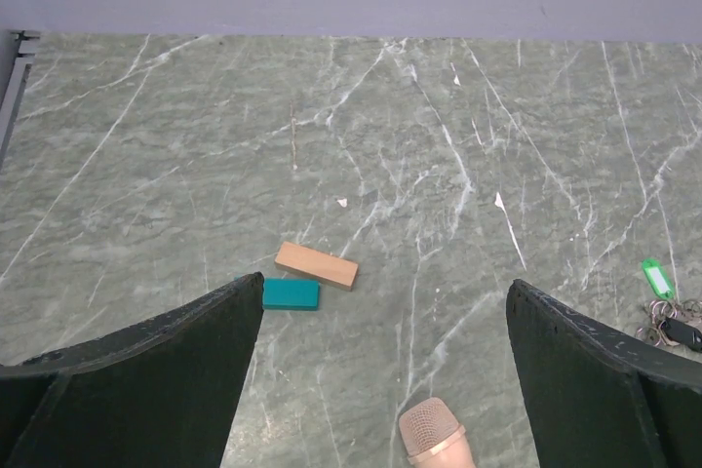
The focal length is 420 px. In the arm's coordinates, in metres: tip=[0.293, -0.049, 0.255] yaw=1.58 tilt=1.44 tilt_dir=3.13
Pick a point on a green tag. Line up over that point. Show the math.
Green tag: at (655, 275)
Spot straight below the gripper: (346, 406)
Gap right in the picture ≈ 0.332 m
Gap up in the picture ≈ 0.148 m
Picture right, in the arm's axes = (cos(yaw), sin(yaw)) = (cos(1.58), sin(1.58)) = (-0.009, 1.000)
Picture up, in the arm's axes = (-sin(yaw), cos(yaw)) = (-1.000, -0.009)
Move = gap right × picture right + gap up × picture up = 0.332 × (-0.009, 1.000) + 0.148 × (-1.000, -0.009) = (-0.151, 0.331) m
Goal = tip + move = (0.293, -0.049) + (-0.151, 0.331) = (0.142, 0.282) m
Distance to move = √((-0.151)² + 0.331²) = 0.364 m
Already lined up (within 0.02 m)? 0.364 ≥ 0.02, so no
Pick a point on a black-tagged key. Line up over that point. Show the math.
Black-tagged key: at (682, 331)
Spot straight below the gripper: (346, 406)
Gap right in the picture ≈ 0.334 m
Gap up in the picture ≈ 0.080 m
Picture right, in the arm's axes = (cos(yaw), sin(yaw)) = (cos(1.58), sin(1.58)) = (-0.009, 1.000)
Picture up, in the arm's axes = (-sin(yaw), cos(yaw)) = (-1.000, -0.009)
Move = gap right × picture right + gap up × picture up = 0.334 × (-0.009, 1.000) + 0.080 × (-1.000, -0.009) = (-0.083, 0.333) m
Goal = tip + move = (0.293, -0.049) + (-0.083, 0.333) = (0.210, 0.284) m
Distance to move = √((-0.083)² + 0.333²) = 0.343 m
Already lined up (within 0.02 m)? 0.343 ≥ 0.02, so no
